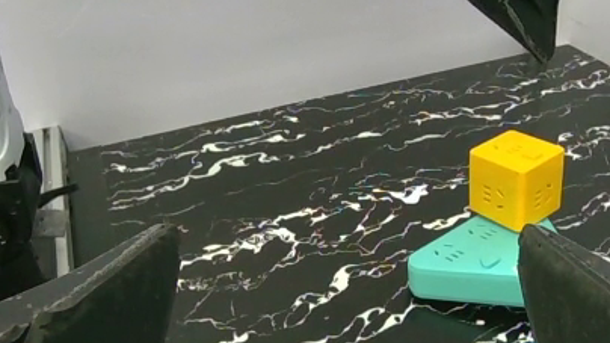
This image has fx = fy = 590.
(1) If you swept your eyes down from the top edge of the picture, which of the yellow socket cube located at (517,168) or the teal power strip located at (470,266) would you come to first?
Solution: the yellow socket cube
(2) For a loop over y counting down from height-1 in top-left-origin pixel coordinates, which is reached first, the teal power strip located at (470,266) or the yellow socket cube located at (517,168)?
Solution: the teal power strip
